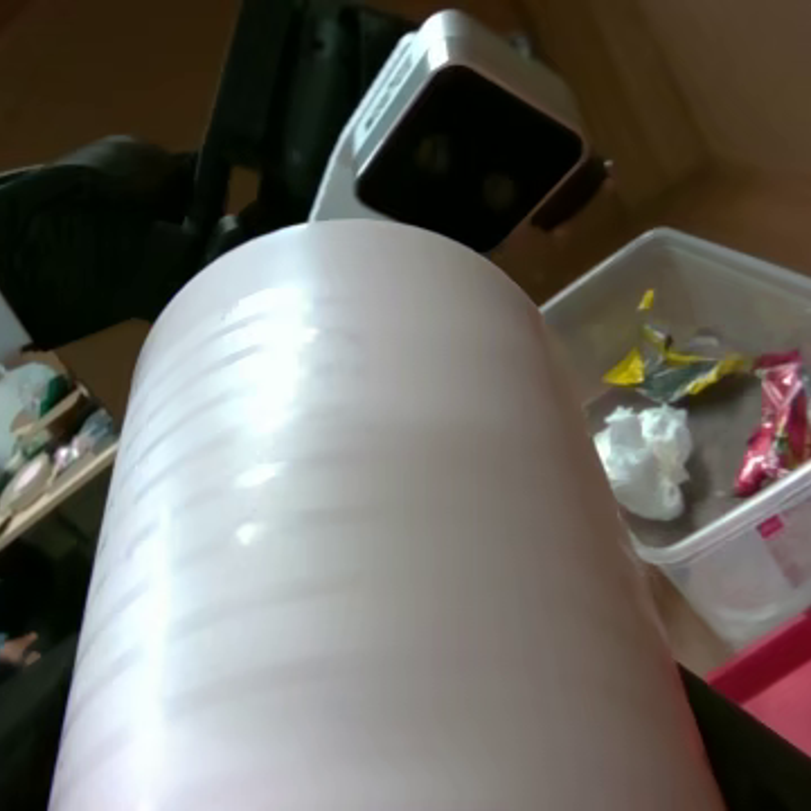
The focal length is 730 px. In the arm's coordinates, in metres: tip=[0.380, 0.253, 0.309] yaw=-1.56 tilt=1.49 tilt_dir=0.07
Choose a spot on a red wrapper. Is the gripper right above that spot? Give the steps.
Red wrapper: pixel (782, 442)
Going straight down, the gripper lands at: (356, 671)
Gap right in the picture ~ 0.114 m
Gap up in the picture ~ 0.312 m
Picture right, in the arm's axes = (cos(yaw), sin(yaw)) = (cos(-1.56), sin(-1.56)) = (0.011, -1.000)
Picture up, in the arm's axes = (-sin(yaw), cos(yaw)) = (1.000, 0.011)
Move = gap right * picture right + gap up * picture up = 0.114 * (0.011, -1.000) + 0.312 * (1.000, 0.011) = (0.313, -0.111) m
New position = tip + move = (0.380, 0.253) + (0.313, -0.111) = (0.693, 0.142) m
Distance to move = sqrt(0.313**2 + (-0.111)**2) = 0.332 m
Lined up (within 0.02 m)? 0.332 >= 0.02, so no
